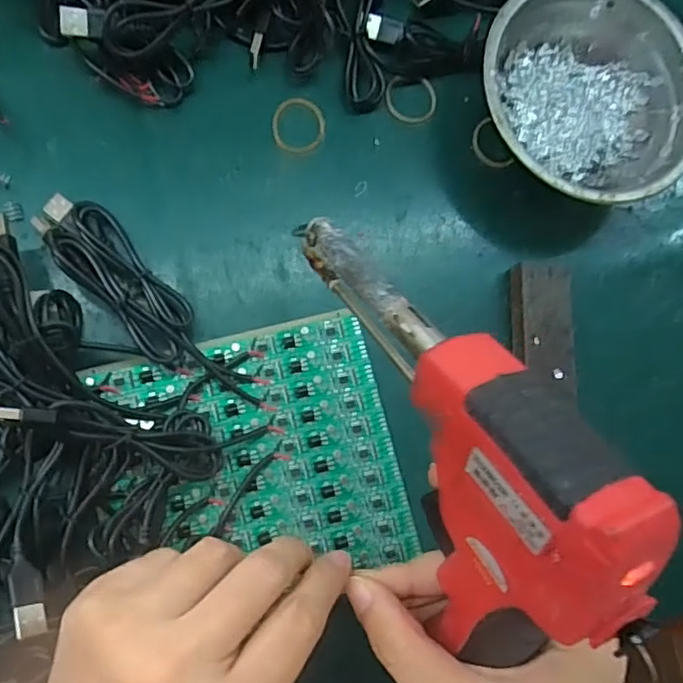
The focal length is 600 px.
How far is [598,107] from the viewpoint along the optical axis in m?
0.375

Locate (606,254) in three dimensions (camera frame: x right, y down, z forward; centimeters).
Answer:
(15.6, -5.0, 37.2)

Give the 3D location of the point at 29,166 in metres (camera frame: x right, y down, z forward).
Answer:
(-0.161, -0.090, 0.311)

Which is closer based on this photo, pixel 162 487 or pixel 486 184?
pixel 162 487

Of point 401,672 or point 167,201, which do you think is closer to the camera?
point 401,672

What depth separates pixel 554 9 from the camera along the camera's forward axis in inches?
14.00

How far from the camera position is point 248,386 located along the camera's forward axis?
312 millimetres

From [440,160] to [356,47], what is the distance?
7.7cm

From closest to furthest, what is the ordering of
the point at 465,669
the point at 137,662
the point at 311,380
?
1. the point at 137,662
2. the point at 465,669
3. the point at 311,380

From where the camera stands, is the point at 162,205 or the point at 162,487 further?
the point at 162,205

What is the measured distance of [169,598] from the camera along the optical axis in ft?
0.605

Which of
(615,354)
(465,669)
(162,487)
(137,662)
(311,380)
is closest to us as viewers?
(137,662)

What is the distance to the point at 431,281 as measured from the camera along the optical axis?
1.128 ft

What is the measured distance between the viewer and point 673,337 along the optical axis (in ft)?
1.211

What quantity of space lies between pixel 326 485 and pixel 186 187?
0.576ft

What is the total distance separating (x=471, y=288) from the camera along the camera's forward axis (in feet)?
1.147

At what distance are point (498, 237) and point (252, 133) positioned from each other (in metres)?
0.152

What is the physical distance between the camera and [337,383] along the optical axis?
1.057 feet

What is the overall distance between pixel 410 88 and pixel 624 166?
13.3 centimetres

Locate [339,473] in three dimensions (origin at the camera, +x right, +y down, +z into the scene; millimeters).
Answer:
(-1, 70, 314)

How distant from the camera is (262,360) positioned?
1.040 ft

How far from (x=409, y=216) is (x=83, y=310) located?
0.604 feet

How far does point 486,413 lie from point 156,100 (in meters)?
0.254
